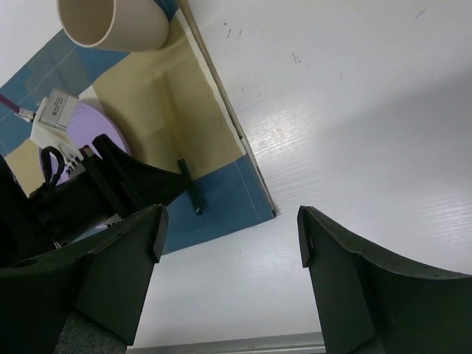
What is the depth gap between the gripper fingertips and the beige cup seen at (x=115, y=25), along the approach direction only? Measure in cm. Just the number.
21.1
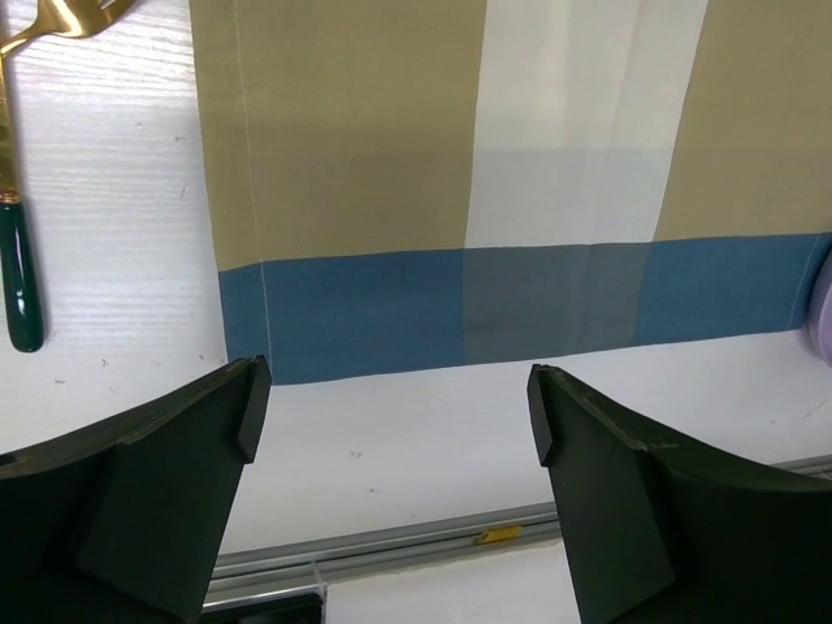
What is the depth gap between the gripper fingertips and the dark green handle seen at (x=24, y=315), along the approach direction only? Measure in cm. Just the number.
8.0
